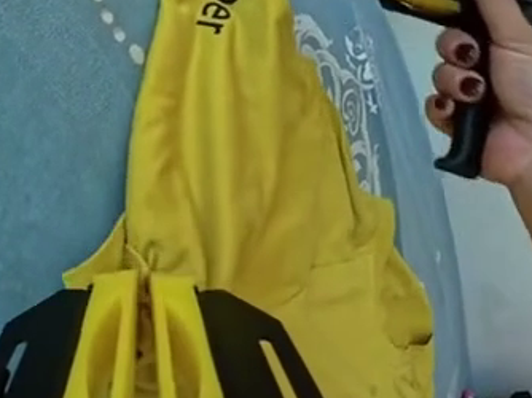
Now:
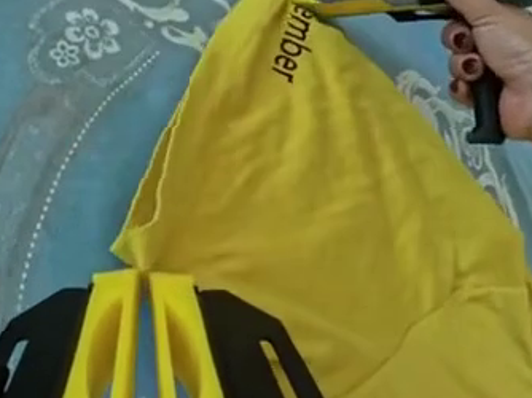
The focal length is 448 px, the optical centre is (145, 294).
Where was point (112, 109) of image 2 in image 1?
out of view
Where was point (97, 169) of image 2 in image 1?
out of view
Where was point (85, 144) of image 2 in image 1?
out of view
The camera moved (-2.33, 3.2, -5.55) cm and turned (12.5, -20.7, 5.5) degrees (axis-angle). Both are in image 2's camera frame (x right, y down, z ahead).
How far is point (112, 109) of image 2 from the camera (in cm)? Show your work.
Same point in image 1: out of view, so can't triangulate
Depth ≈ 24.6 cm
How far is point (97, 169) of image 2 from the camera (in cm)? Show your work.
Same point in image 1: out of view, so can't triangulate
Depth ≈ 23.4 cm
